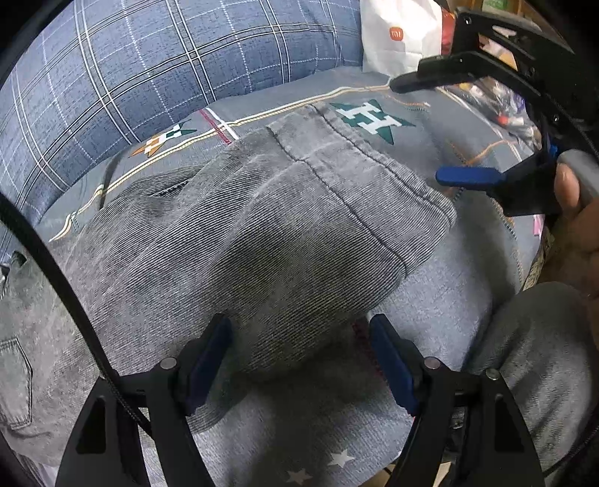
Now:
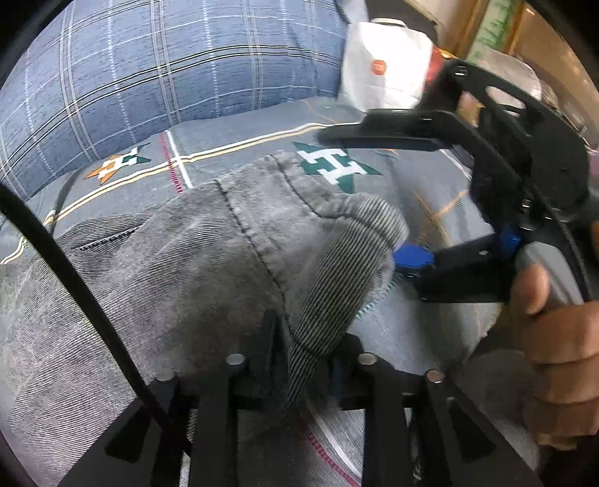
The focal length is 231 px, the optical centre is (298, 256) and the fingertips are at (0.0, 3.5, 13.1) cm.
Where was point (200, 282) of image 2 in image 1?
[264, 205]
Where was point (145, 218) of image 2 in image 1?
[204, 165]
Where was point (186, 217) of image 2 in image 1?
[243, 157]
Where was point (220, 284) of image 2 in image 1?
[283, 202]
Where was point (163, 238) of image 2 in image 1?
[223, 175]
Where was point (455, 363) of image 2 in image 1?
[508, 287]
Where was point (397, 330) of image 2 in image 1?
[448, 258]
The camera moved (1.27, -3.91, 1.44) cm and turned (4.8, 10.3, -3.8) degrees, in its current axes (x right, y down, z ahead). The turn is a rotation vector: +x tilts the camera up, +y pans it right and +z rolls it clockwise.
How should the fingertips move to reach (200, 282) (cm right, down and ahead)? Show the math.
Same point in image 1: (264, 205)
Lens distortion: small
Corrected for the turn = (264, 205) rotated by (-4.8, -10.3, 3.8) degrees = (224, 220)
Shift in y = 220 - 282 = -62 px
Pixels from centre = 220 - 256 = -36 px
Depth = (focal length * move down - pixels from centre * move ahead) / shift = (231 * (-3.91) - (-36) * 1.44) / (-62) = (-903.21 - (-51.84)) / (-62) = -851.37 / (-62) = 13.7 cm
Right of the camera: about -6.3 cm
Down from the camera: about 1.6 cm
From the fingertips = (right, down, depth) - fingertips = (-6.3, 1.6, 13.7) - (0.0, 3.5, 13.1) = (-6.3, -1.9, 0.6) cm
Is that point where the fingertips would close? no
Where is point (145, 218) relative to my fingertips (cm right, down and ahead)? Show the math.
Same point in image 1: (204, 165)
Lens distortion: too large to triangulate
Depth by eye: about 15.4 cm
Right of the camera: about -12.3 cm
Down from the camera: about -3.0 cm
From the fingertips = (right, down, depth) - fingertips = (-12.3, -3.0, 15.4) - (0.0, 3.5, 13.1) = (-12.3, -6.5, 2.3) cm
Is that point where the fingertips would close? no
